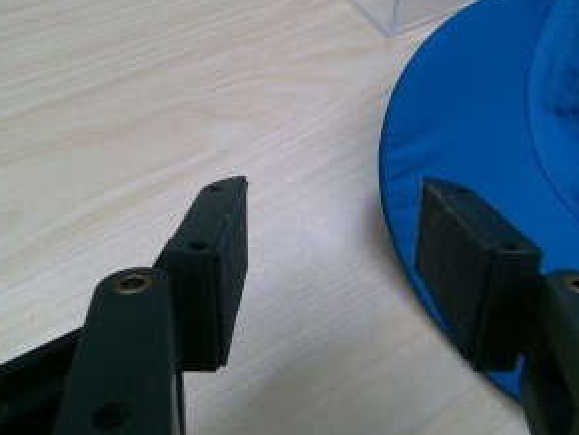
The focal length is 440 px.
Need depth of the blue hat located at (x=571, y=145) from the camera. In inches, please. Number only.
6.5
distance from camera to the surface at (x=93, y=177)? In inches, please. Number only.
6.9
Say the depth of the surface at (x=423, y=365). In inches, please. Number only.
5.3
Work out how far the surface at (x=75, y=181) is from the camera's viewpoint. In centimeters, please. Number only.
17.4
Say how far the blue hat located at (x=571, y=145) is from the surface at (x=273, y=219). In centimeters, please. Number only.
12.0
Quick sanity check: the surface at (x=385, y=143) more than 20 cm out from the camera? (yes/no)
no
